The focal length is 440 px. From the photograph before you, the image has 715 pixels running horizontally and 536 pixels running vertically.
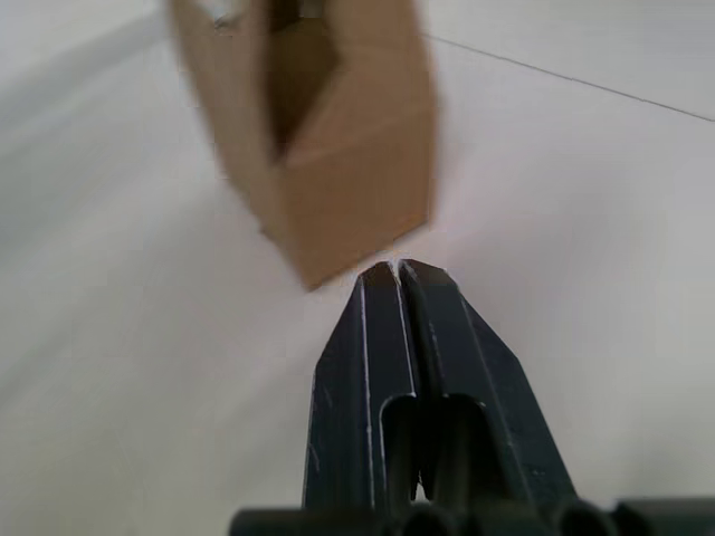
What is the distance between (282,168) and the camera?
13.9 centimetres

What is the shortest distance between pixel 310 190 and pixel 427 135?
51 millimetres

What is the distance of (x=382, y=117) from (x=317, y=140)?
2.5cm

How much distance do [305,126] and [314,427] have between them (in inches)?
3.94

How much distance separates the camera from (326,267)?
0.18 m

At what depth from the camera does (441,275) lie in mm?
82

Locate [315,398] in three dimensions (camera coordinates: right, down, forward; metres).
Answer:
(-0.006, 0.019, 0.064)

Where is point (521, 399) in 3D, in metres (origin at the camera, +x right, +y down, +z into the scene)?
(0.023, 0.019, 0.061)

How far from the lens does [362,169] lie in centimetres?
15.6

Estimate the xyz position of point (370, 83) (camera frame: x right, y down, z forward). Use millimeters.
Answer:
(4, -59, 140)

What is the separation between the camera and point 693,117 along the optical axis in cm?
22.1

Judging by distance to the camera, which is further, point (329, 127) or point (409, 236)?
point (409, 236)

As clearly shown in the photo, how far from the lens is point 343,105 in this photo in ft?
0.45

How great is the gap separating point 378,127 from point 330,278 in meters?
0.07

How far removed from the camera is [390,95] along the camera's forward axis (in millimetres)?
146

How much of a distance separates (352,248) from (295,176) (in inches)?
1.94

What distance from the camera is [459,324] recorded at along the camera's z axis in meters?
0.07

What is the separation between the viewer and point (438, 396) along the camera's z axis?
6.0 cm
